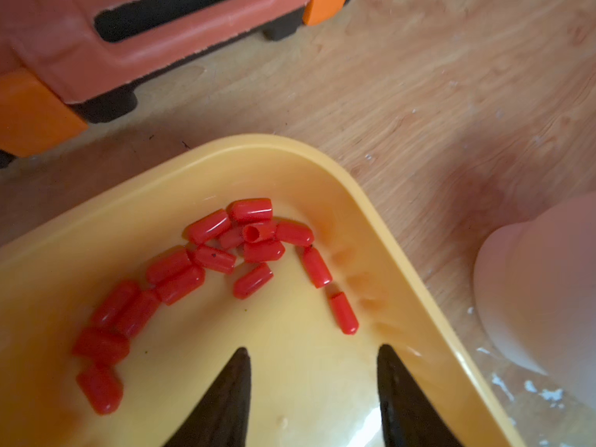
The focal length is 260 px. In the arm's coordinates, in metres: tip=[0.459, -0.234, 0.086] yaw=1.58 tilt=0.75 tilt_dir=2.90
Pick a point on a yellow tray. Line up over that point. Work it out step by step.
Yellow tray: pixel (14, 308)
Where the gripper would land: (289, 329)
Gap right in the image ≈ -0.106 m
Gap up in the image ≈ 0.017 m
Image right, in the arm's axes = (cos(yaw), sin(yaw)) = (cos(1.58), sin(1.58)) = (-0.009, 1.000)
Image up, in the arm's axes = (-sin(yaw), cos(yaw)) = (-1.000, -0.009)
Move = gap right × image right + gap up × image up = -0.106 × (-0.009, 1.000) + 0.017 × (-1.000, -0.009) = (-0.016, -0.106) m
New position = tip + move = (0.459, -0.234) + (-0.016, -0.106) = (0.443, -0.340) m
Length of the move = √((-0.016)² + (-0.106)²) = 0.107 m
Lined up to begin with (within 0.02 m)? 0.107 ≥ 0.02, so no
